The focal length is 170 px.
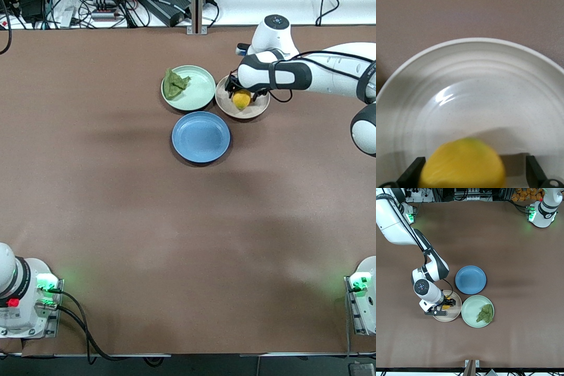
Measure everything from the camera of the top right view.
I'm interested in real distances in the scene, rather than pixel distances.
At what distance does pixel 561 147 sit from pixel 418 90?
13.1cm

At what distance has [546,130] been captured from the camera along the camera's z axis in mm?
136

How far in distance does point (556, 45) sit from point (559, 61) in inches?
0.52

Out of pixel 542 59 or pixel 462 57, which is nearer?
pixel 542 59

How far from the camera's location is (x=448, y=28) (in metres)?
0.16

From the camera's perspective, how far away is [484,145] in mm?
132

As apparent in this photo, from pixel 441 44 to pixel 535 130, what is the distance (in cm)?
10.4

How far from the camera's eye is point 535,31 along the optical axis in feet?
0.45

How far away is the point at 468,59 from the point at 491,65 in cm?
2.0

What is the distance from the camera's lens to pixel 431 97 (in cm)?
15.7

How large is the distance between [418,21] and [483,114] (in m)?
0.10

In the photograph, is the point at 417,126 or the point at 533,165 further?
the point at 417,126

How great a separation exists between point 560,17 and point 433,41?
11.1 cm

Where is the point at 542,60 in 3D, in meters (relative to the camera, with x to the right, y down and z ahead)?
(0.054, -0.025, 0.122)

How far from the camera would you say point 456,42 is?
134mm

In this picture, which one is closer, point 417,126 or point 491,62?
point 491,62

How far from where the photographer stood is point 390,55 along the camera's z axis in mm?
174

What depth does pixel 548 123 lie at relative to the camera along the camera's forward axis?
134mm

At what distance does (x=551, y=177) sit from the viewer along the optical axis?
0.14m

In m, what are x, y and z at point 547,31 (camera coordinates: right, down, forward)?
(0.064, -0.052, 0.135)

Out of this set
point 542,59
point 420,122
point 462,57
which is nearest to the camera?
point 542,59

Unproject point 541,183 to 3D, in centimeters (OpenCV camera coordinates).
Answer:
(4.7, 5.9, 10.7)

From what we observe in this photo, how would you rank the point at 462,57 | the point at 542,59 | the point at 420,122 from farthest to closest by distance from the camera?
1. the point at 420,122
2. the point at 462,57
3. the point at 542,59
